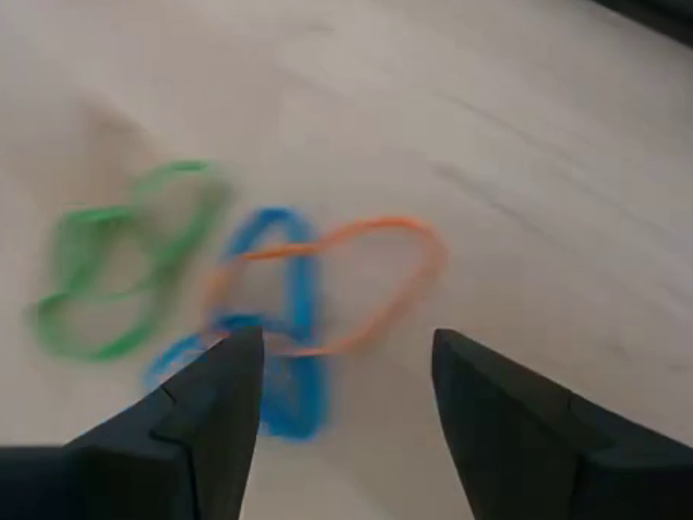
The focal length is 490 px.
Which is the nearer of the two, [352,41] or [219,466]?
[219,466]

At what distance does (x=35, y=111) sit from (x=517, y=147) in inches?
7.49

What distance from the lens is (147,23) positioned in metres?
0.185

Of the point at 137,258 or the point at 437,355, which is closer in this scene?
the point at 437,355

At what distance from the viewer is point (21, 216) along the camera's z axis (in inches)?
7.65

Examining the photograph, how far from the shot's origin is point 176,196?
6.93 inches

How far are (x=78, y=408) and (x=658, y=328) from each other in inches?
7.73

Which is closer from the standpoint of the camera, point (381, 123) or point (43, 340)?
point (381, 123)

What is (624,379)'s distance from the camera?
0.454 feet

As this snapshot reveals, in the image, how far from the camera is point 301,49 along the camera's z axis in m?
0.168

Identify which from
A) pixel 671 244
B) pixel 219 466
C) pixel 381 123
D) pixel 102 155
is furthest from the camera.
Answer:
pixel 102 155

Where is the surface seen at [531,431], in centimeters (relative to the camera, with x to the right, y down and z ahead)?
(2.6, 2.4, 7.0)

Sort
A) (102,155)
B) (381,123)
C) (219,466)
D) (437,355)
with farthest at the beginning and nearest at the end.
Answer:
(102,155), (381,123), (437,355), (219,466)

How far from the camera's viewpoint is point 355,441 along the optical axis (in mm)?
155

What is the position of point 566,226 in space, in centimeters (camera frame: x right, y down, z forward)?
(6.2, -0.9, 14.4)

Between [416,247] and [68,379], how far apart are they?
143 mm

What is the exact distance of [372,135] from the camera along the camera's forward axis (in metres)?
0.160

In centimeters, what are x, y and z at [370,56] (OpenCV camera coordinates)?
(0.8, -6.6, 16.2)

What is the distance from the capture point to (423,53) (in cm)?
15.7

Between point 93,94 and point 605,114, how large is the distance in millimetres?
182

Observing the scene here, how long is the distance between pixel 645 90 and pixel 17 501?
0.165 metres

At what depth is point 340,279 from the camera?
159mm

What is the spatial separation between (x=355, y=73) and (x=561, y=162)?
70 mm
